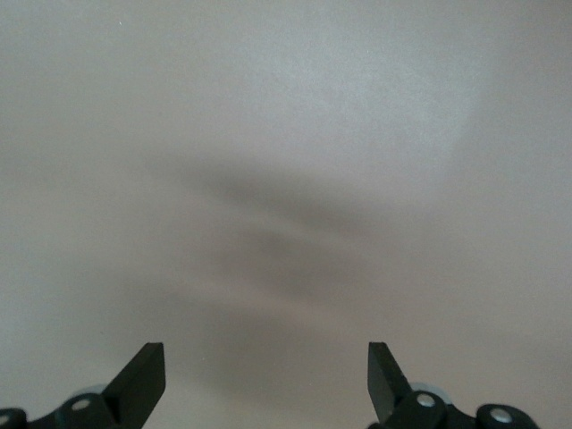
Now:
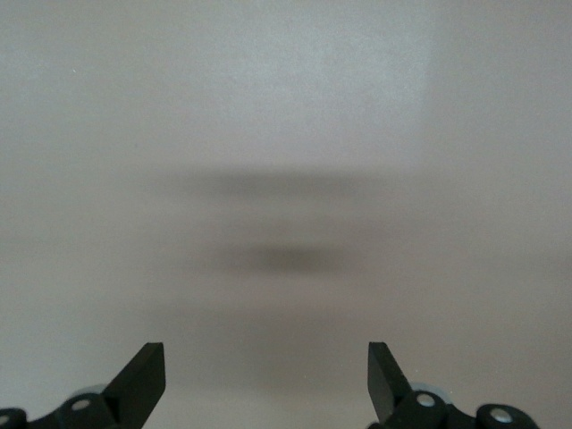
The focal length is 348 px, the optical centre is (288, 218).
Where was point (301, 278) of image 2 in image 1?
[286, 289]
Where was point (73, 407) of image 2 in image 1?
on the gripper
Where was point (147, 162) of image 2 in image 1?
[167, 133]
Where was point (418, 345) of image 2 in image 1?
hidden
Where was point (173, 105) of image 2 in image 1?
[209, 85]
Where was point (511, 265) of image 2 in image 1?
[492, 333]
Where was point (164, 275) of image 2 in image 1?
[151, 249]
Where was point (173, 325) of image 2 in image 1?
[145, 301]
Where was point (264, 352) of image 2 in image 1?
[228, 352]
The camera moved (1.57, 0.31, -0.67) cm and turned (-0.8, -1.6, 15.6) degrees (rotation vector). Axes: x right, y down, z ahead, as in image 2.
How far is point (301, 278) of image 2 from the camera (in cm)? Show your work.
In image 1: (286, 289)
Lens distortion: small
With the camera's turn undone = (286, 289) rotated by (0.8, 1.6, -15.6) degrees = (314, 281)
Disparity in x = 314 - 301 = 13 px
Pixels from centre = 314 - 288 = 26 px
Depth = (focal length * move right - pixels from centre * move ahead) / disparity = (348 * 1.57 - 26 * (-0.67)) / 13 = (546.36 - (-17.42)) / 13 = 563.78 / 13 = 43.4 cm
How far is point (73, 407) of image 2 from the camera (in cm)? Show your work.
In image 1: it moves with the camera, so can't triangulate
Depth ~ 10.1 cm
